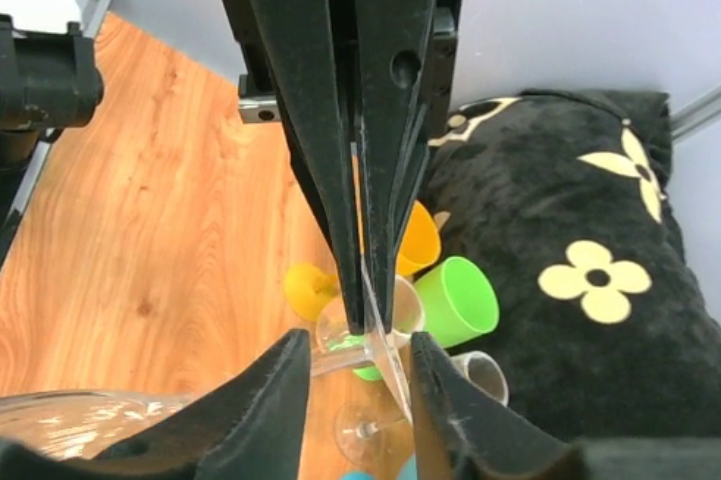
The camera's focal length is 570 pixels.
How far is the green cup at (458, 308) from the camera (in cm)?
55.6
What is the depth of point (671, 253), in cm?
68.1
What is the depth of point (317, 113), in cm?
15.7
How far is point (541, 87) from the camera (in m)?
0.816
